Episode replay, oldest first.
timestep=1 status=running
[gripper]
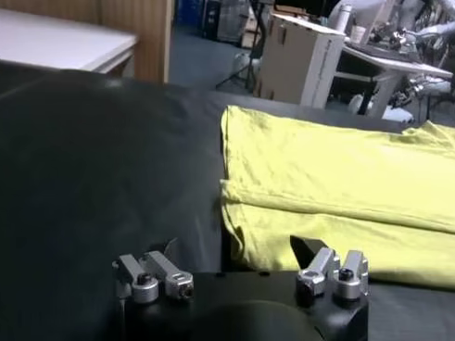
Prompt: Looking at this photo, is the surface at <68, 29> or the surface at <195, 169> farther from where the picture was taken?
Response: the surface at <68, 29>

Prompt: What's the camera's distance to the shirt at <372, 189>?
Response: 365 millimetres

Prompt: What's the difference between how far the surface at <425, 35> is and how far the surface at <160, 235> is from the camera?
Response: 2122 millimetres

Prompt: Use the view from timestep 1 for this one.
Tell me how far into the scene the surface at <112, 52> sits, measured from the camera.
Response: 795 millimetres

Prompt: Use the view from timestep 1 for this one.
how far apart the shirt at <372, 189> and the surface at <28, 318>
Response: 352 millimetres

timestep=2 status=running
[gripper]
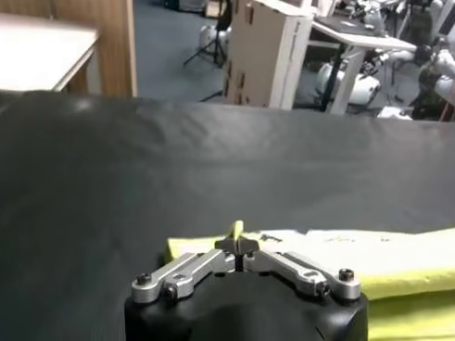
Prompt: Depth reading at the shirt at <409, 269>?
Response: 254 millimetres

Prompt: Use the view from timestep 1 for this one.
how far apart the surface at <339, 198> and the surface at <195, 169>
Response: 161 millimetres

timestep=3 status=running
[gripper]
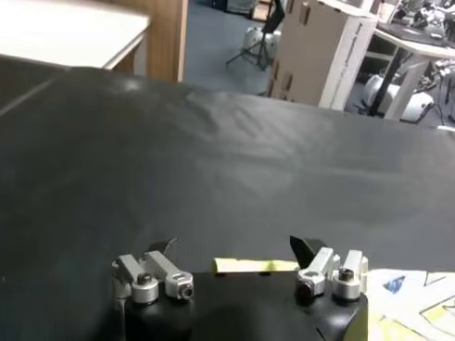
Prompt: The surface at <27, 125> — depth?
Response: 344 millimetres

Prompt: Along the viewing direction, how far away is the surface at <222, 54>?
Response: 3574 millimetres

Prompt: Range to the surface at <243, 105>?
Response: 486 millimetres

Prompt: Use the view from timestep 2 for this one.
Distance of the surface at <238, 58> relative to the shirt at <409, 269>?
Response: 1504 millimetres

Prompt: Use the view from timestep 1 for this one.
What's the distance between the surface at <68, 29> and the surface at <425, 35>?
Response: 2564 millimetres

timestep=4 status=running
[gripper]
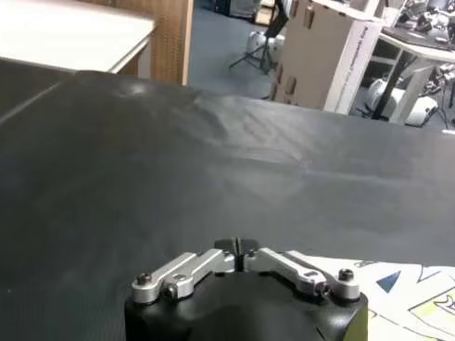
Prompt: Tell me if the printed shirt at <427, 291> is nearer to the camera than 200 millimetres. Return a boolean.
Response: false

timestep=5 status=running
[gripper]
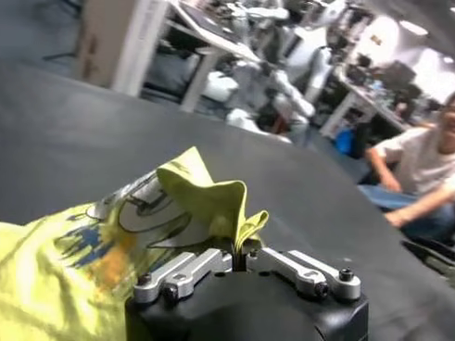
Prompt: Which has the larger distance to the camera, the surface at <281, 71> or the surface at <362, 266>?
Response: the surface at <281, 71>

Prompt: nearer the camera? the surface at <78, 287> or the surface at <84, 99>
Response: the surface at <78, 287>

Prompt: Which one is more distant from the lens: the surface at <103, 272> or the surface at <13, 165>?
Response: the surface at <13, 165>

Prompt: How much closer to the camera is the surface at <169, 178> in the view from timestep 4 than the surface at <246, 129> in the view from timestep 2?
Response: 210 millimetres

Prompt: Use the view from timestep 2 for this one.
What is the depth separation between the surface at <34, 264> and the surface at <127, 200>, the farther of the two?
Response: 82 millimetres

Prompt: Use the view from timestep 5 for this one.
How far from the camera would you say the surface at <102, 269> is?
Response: 254 millimetres

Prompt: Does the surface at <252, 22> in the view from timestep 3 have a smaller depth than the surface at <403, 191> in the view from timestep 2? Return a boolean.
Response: false

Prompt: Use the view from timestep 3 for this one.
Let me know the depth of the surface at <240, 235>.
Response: 267 millimetres

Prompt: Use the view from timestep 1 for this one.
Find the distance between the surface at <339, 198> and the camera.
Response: 333 millimetres

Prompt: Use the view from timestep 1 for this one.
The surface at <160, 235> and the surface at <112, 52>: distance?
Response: 705 millimetres

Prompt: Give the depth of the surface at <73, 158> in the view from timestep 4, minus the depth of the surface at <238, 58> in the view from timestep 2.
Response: -1289 millimetres

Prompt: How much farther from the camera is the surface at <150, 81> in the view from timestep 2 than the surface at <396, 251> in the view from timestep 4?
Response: 2521 millimetres

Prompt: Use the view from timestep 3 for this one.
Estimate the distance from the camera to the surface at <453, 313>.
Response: 217 millimetres

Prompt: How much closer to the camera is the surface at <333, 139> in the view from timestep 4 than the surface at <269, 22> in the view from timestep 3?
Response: 3128 millimetres

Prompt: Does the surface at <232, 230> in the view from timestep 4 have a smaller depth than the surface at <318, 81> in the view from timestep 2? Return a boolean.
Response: true

